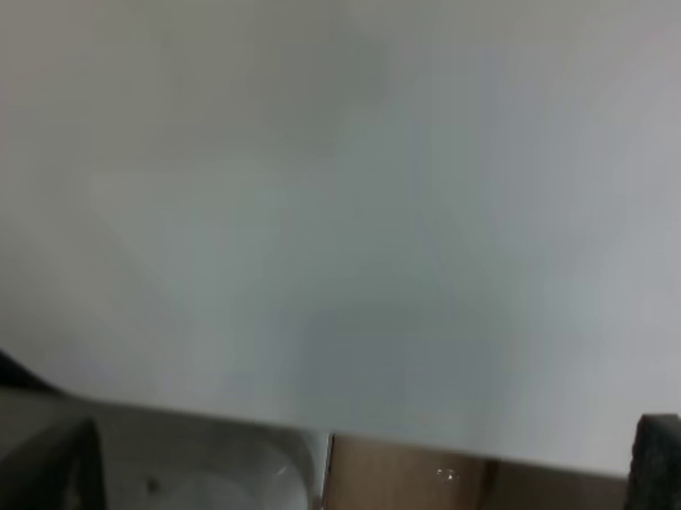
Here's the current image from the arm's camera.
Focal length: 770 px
The distance from the camera to pixel (x=276, y=326) is 268 mm.
The distance of pixel (x=539, y=365) from pixel (x=276, y=326) is about 92 mm.
In camera coordinates, pixel (x=280, y=305) has a depth of 266 mm.
Between pixel (x=182, y=187) and pixel (x=672, y=508), the one that comes first in depth is pixel (x=672, y=508).
Pixel (x=305, y=276) has a depth from the camera of 263 mm.
